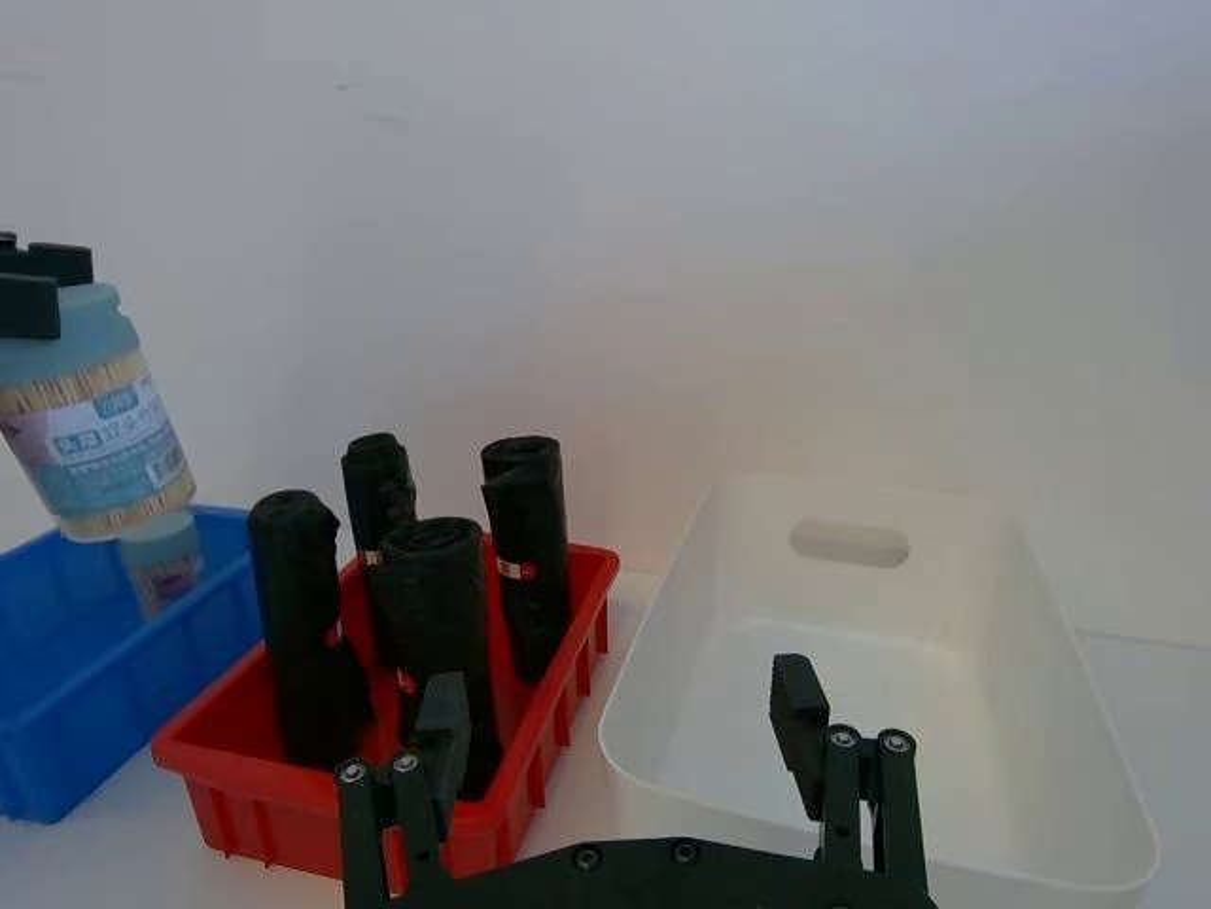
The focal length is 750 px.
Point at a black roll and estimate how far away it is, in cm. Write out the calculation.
Position in the image: (523, 468)
Endpoints: (498, 561), (566, 555)
Apparent size = sqrt((566 - 498)^2 + (561 - 555)^2) = 68 px
Physical size: about 4.1 cm
Depth = focal length * physical size / apparent size = 750 * 4.1 / 68 = 45.2 cm
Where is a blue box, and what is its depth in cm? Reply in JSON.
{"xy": [95, 673], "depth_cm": 39.6}
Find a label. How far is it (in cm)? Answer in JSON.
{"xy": [106, 453], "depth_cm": 25.4}
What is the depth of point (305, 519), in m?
0.361
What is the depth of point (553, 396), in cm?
58.5
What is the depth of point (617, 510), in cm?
60.8
